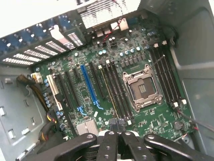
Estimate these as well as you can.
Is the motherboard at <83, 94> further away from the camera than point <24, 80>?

Yep.

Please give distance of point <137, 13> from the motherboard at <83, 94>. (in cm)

22

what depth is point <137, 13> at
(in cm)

29

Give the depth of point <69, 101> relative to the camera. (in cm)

32

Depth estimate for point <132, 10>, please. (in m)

0.27

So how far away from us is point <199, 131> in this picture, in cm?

31

